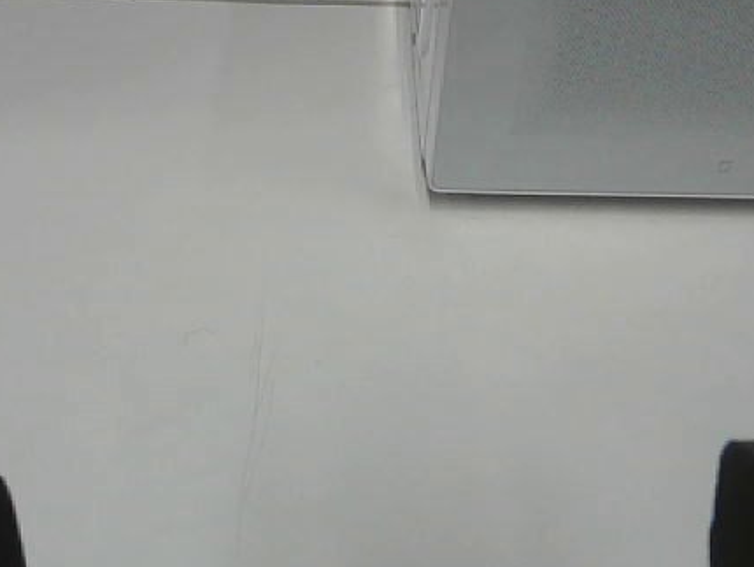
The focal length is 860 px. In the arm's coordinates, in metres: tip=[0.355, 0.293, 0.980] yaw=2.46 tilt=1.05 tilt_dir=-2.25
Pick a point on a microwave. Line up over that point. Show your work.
Microwave: at (689, 67)
Spot straight below the gripper: below the picture
Gap right in the picture ≈ 0.174 m
Gap up in the picture ≈ 0.338 m
Picture right, in the arm's axes = (cos(yaw), sin(yaw)) = (cos(2.46), sin(2.46)) = (-0.777, 0.630)
Picture up, in the arm's axes = (-sin(yaw), cos(yaw)) = (-0.630, -0.777)
Move = gap right * picture right + gap up * picture up = 0.174 * (-0.777, 0.630) + 0.338 * (-0.630, -0.777) = (-0.348, -0.153) m
New position = tip + move = (0.355, 0.293) + (-0.348, -0.153) = (0.007, 0.140) m
Length of the move = sqrt((-0.348)^2 + (-0.153)^2) = 0.380 m
Lined up to begin with (within 0.02 m)? 0.380 >= 0.02, so no
